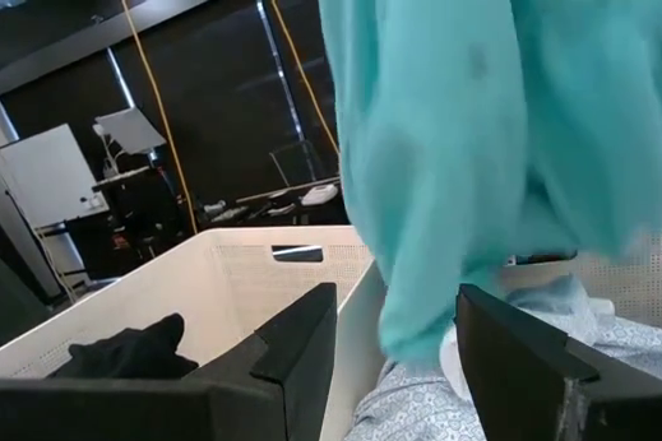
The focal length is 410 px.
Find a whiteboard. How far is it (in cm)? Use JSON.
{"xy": [42, 165], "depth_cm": 345.6}
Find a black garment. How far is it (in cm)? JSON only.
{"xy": [133, 356], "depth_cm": 31.8}
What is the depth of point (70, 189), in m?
3.48
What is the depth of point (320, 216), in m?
2.19
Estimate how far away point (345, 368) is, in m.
0.31
